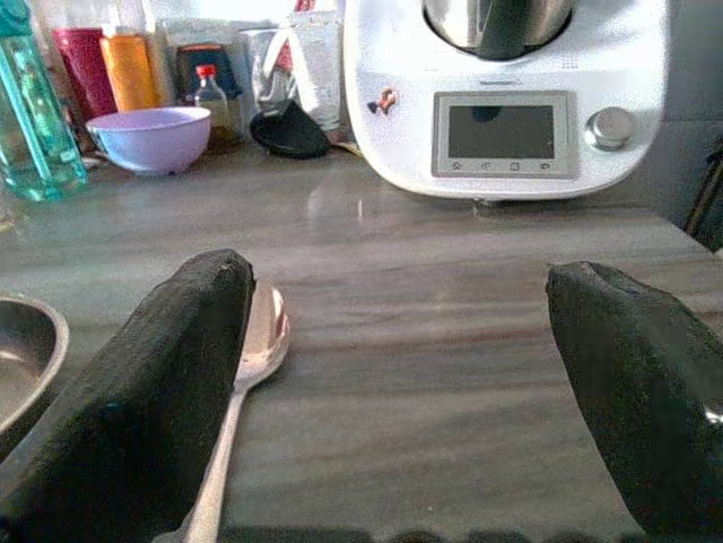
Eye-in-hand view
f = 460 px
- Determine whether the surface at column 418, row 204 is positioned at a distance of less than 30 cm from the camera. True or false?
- false
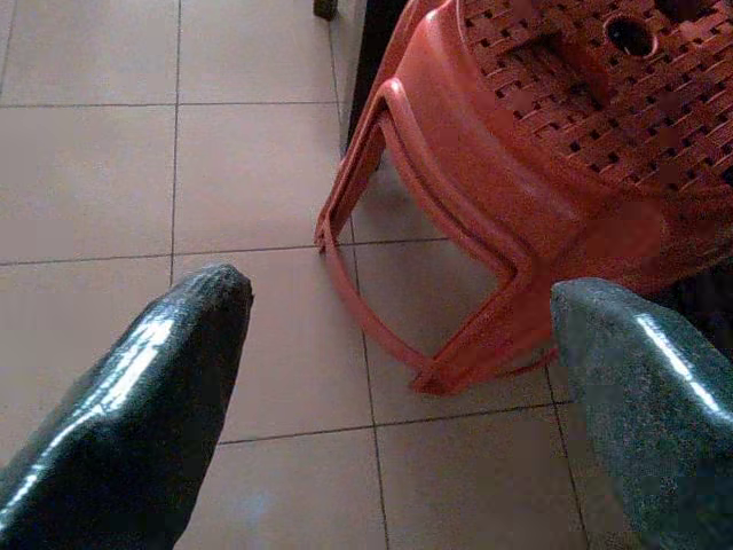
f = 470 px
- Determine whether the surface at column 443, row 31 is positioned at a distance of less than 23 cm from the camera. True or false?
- false
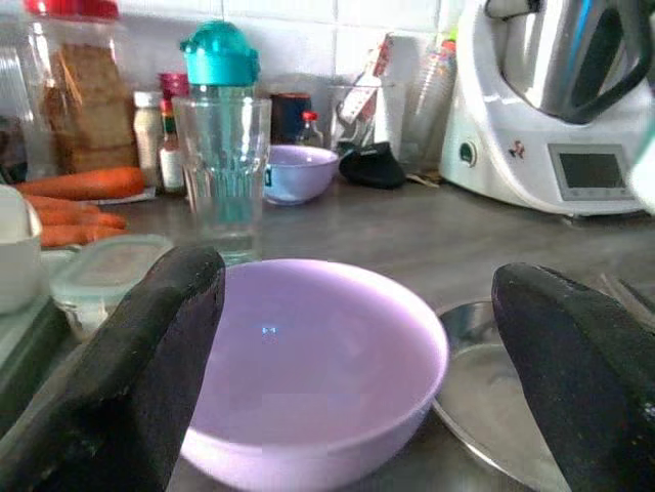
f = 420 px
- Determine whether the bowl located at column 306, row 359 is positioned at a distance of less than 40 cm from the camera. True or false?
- true
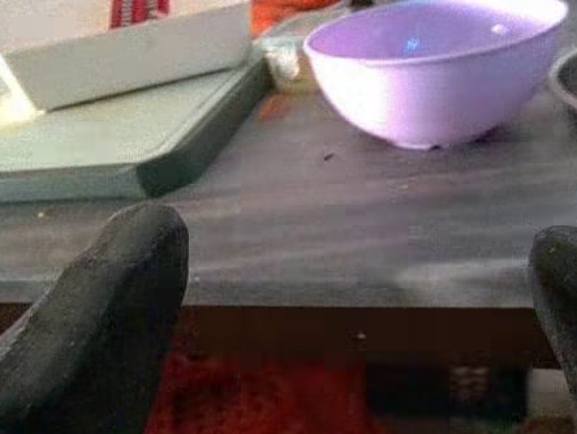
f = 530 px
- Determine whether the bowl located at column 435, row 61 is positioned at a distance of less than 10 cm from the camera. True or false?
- false
